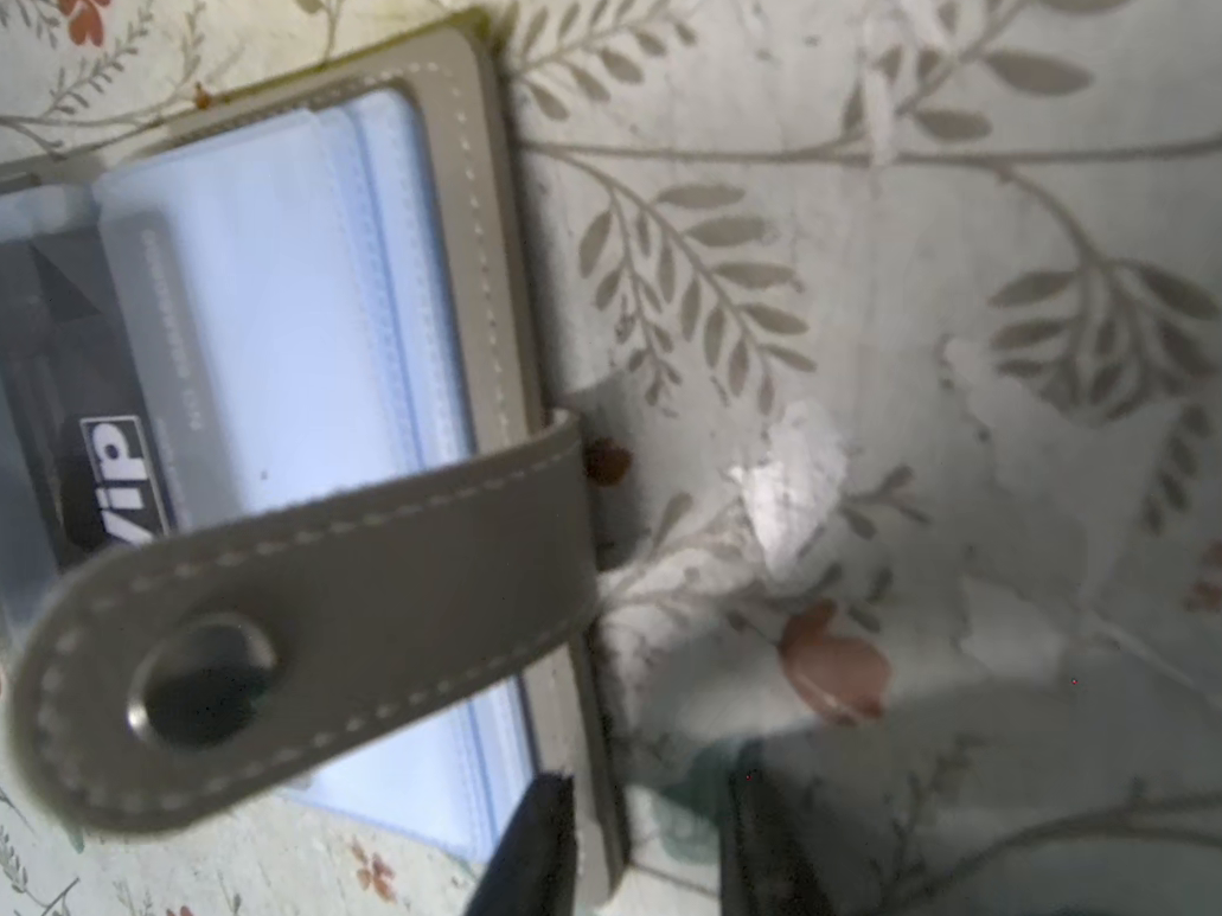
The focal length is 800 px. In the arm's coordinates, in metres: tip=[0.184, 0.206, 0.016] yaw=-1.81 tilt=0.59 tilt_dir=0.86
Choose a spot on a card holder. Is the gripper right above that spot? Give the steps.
Card holder: pixel (267, 476)
Where the gripper would land: (668, 783)
Error right in the picture ~ -0.057 m
Error up in the picture ~ 0.031 m
Picture right, in the arm's axes = (cos(yaw), sin(yaw)) = (cos(-1.81), sin(-1.81)) = (-0.237, -0.972)
Picture up, in the arm's axes = (-sin(yaw), cos(yaw)) = (0.972, -0.237)
Move = error right * picture right + error up * picture up = -0.057 * (-0.237, -0.972) + 0.031 * (0.972, -0.237) = (0.044, 0.048) m
Goal = tip + move = (0.184, 0.206) + (0.044, 0.048) = (0.228, 0.254) m
Length of the move = sqrt(0.044**2 + 0.048**2) = 0.065 m
Lined up (within 0.02 m)? 0.065 >= 0.02, so no
